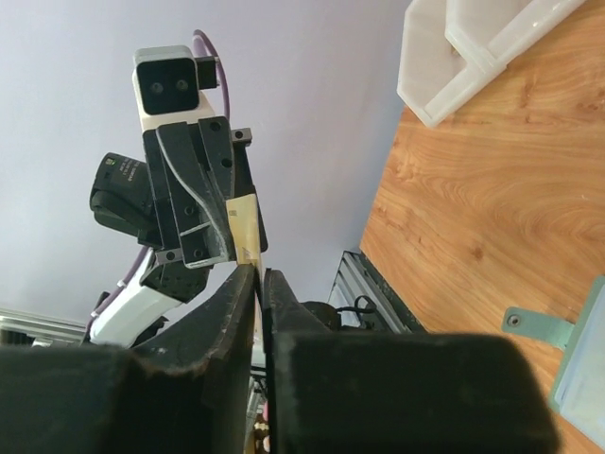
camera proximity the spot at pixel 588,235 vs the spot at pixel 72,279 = the spot at pixel 588,235
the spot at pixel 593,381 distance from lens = 27 centimeters
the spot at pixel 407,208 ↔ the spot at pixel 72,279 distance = 66 centimeters
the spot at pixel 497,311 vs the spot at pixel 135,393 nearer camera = the spot at pixel 135,393
